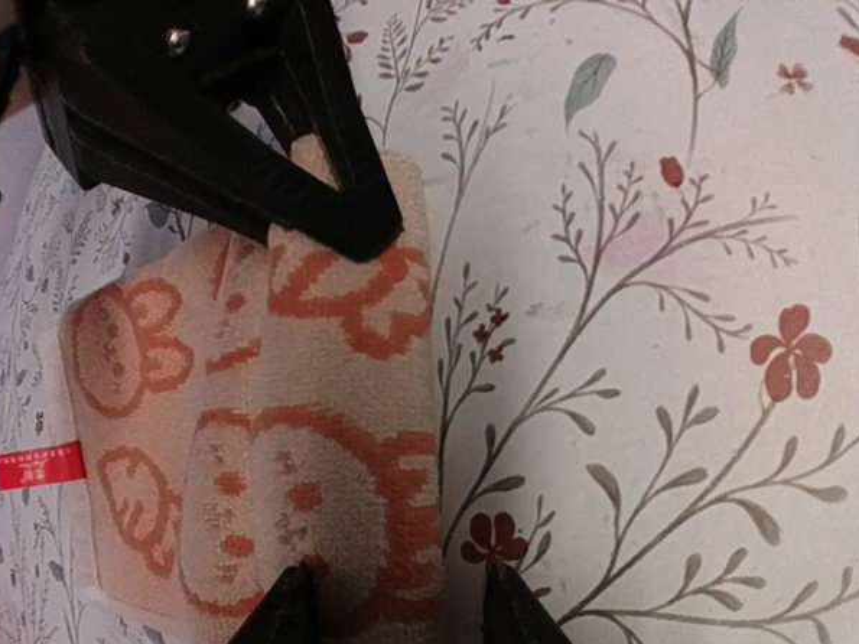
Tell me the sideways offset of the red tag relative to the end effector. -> Left 0.137 meters.
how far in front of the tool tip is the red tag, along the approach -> 0.055 meters.
